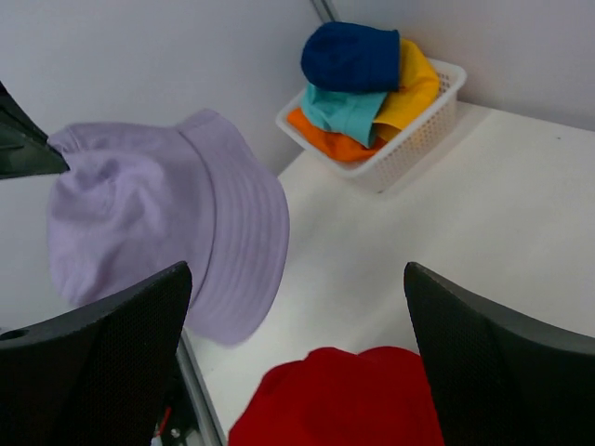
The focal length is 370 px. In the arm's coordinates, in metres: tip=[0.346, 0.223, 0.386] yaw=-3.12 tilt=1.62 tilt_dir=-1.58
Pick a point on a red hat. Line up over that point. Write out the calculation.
Red hat: at (344, 400)
Going straight down, the gripper lands at: (475, 443)
Error right in the image ≈ -0.053 m
Error up in the image ≈ -0.005 m (measured parallel to the ground, though from here the point appears above the landing spot)
Image right, in the arm's axes = (cos(yaw), sin(yaw)) = (cos(-3.12), sin(-3.12)) = (-1.000, -0.022)
Image up, in the arm's axes = (-sin(yaw), cos(yaw)) = (0.022, -1.000)
Move = error right × image right + error up × image up = -0.053 × (-1.000, -0.022) + (-0.005) × (0.022, -1.000) = (0.053, 0.006) m
Target = tip + move = (0.346, 0.223) + (0.053, 0.006) = (0.399, 0.229) m
Distance to move = √(0.053² + 0.006²) = 0.053 m
Lined up to begin with (within 0.02 m)? 0.053 ≥ 0.02, so no
